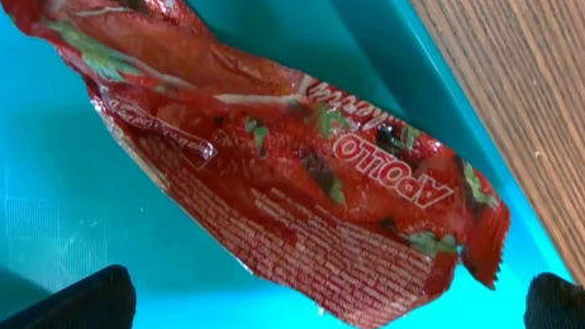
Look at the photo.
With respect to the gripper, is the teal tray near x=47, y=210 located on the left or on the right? left
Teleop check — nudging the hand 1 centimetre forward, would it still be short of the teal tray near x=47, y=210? Yes
